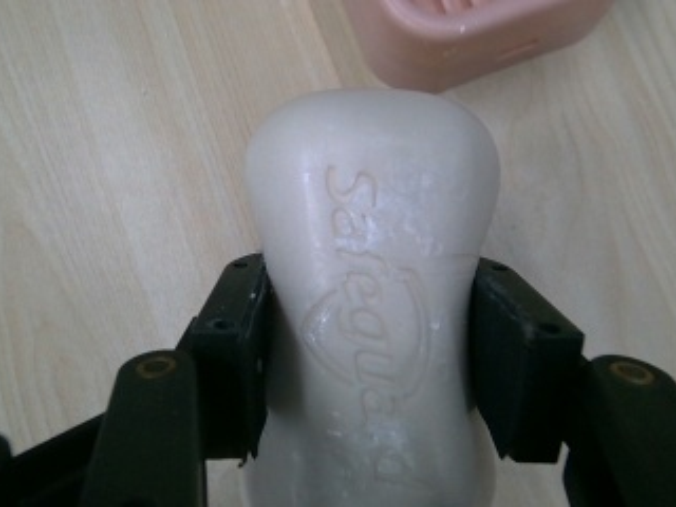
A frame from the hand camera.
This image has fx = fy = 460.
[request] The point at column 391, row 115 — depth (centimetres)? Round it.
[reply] 8 centimetres
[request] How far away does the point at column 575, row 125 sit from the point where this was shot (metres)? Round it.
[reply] 0.16 metres
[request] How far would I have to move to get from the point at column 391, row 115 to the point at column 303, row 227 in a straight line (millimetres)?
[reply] 24 millimetres
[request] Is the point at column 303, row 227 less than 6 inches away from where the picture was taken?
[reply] yes
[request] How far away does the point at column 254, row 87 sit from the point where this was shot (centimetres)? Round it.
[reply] 16 centimetres
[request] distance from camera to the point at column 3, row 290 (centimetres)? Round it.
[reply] 15 centimetres
